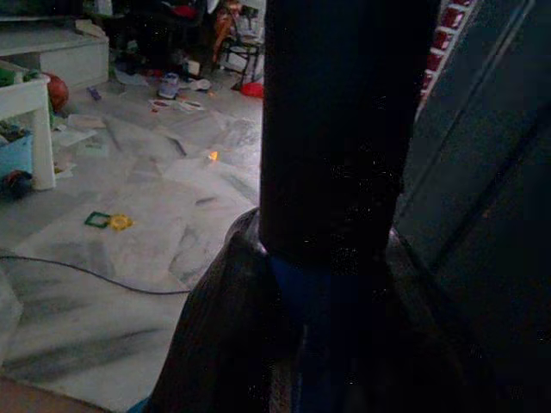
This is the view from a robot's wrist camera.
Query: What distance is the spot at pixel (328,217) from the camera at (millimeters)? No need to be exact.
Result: 61
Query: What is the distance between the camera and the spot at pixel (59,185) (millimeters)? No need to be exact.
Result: 1303
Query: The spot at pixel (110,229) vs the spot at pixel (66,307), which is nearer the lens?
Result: spot at pixel (66,307)
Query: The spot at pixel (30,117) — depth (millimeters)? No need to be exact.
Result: 1111
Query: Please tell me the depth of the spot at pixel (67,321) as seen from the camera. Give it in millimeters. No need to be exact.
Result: 886
